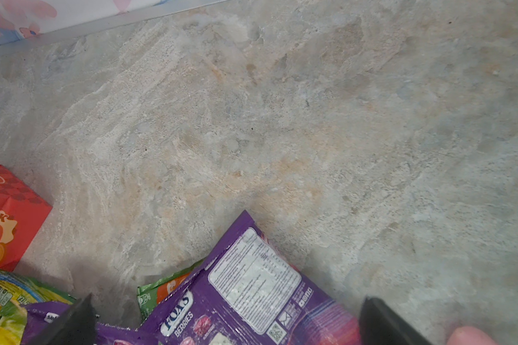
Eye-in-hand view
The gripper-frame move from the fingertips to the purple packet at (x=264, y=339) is 3.1cm right, 13.6cm down and 7.5cm forward.
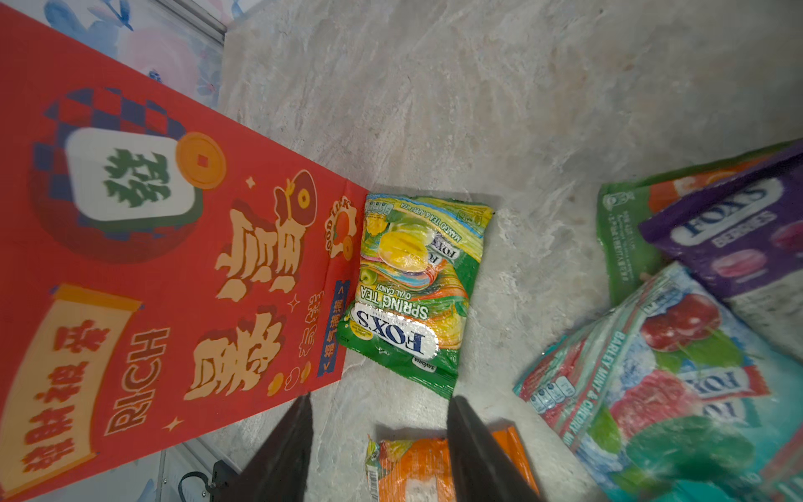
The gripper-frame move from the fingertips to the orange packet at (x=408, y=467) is 2.7cm right, 18.6cm down and 8.1cm forward.
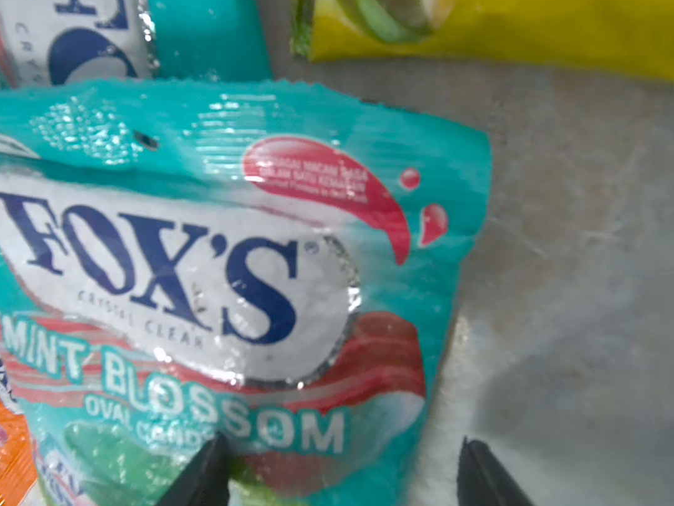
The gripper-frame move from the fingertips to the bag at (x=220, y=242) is 2.1cm left, 5.2cm up and 0.3cm forward.
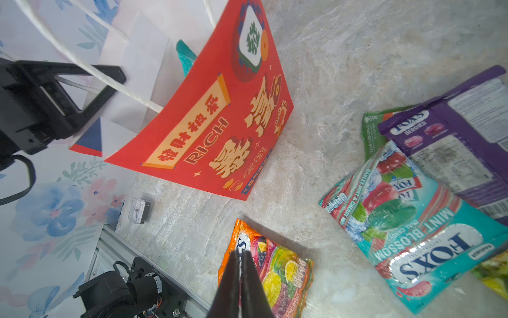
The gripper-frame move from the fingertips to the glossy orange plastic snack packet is 7.1cm right, 18.4cm down and 11.1cm forward.
